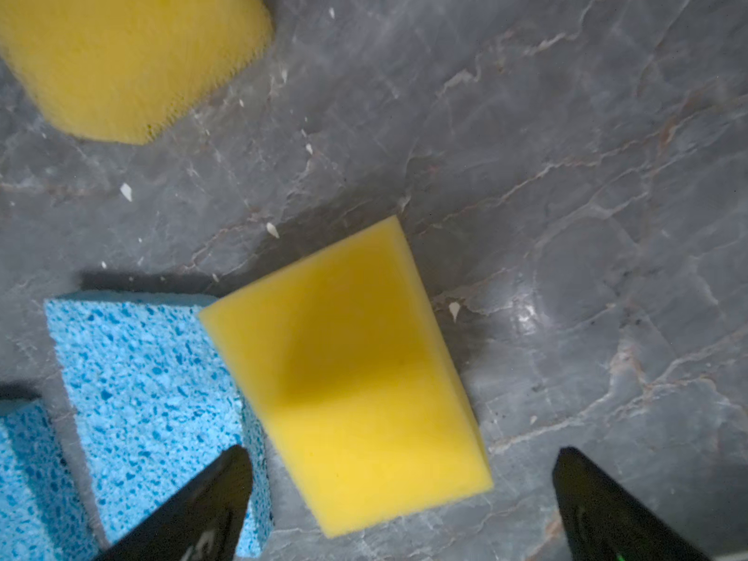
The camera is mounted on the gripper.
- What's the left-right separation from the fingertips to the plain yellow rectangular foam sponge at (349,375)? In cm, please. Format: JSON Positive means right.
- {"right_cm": -2.0}
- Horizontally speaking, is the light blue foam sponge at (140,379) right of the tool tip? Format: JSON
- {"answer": false}
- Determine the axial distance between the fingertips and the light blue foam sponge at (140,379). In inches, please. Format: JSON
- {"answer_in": 1.4}
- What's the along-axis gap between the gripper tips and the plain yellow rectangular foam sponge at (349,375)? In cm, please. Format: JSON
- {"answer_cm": 1.9}
